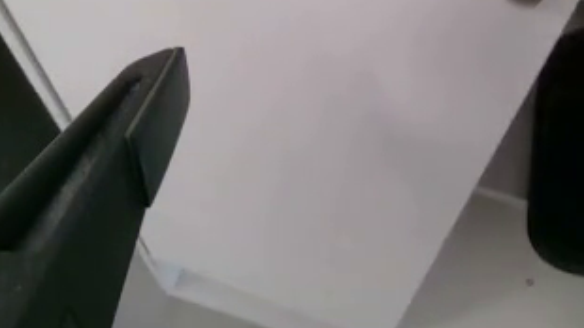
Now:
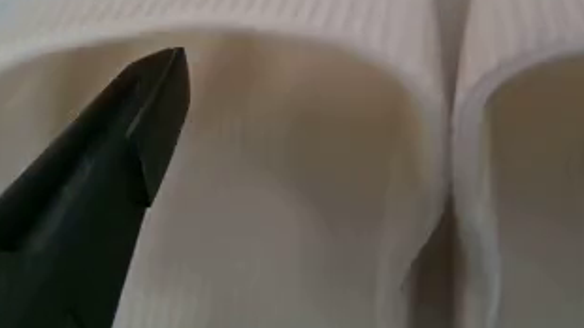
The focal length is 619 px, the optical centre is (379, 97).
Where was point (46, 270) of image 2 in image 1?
on the gripper
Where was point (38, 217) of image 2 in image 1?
on the gripper
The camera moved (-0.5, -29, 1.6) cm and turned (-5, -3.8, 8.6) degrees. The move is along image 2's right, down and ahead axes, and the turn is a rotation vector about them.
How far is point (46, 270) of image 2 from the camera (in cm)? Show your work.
Same point in image 1: it moves with the camera, so can't triangulate
Depth ≈ 7.2 cm
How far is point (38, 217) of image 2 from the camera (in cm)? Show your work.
Same point in image 1: it moves with the camera, so can't triangulate
Depth ≈ 8.2 cm
